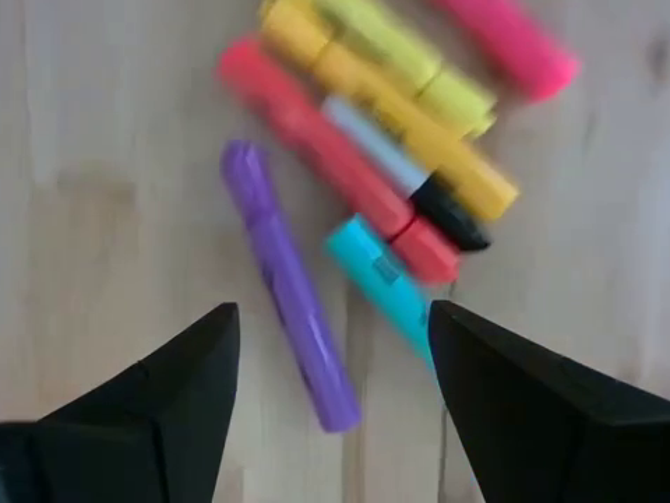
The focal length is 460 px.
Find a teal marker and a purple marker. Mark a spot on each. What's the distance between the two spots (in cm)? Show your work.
Teal marker: at (380, 285), depth ~ 17.7 cm
Purple marker: at (291, 280), depth ~ 17.9 cm
Difference across the image ~ 3.5 cm
Depth difference = 17.9 - 17.7 = 0.2 cm
Straight-line distance = sqrt(difference across the image**2 + depth difference**2) = sqrt(3.5**2 + 0.2**2) = 3.5 cm
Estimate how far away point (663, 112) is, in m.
0.186
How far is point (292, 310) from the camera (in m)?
0.181
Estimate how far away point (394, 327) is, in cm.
19.3
